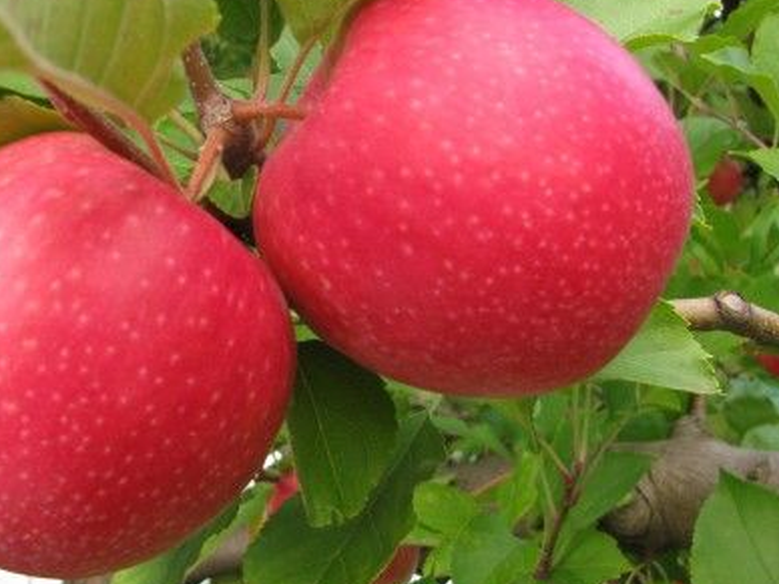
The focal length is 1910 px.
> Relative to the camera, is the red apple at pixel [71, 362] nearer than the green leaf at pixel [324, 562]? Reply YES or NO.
YES
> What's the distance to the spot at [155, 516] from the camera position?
Roughly 0.333 m
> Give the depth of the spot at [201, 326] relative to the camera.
Roughly 0.320 m
